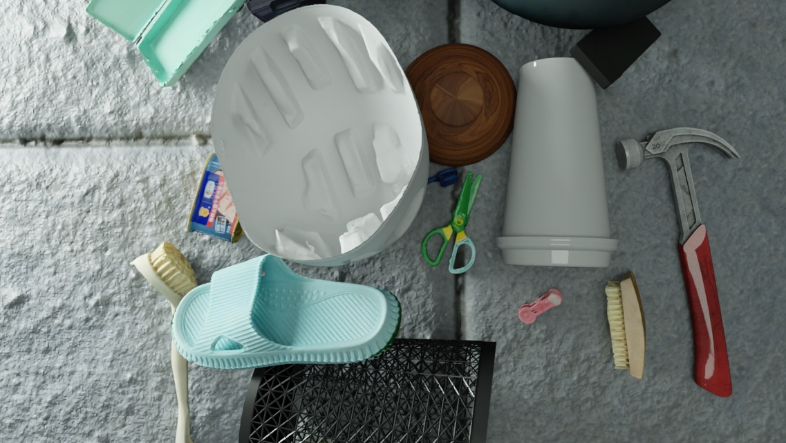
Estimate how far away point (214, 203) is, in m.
0.743
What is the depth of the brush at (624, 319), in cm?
73.7
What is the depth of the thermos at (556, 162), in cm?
70.6
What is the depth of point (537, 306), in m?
0.740
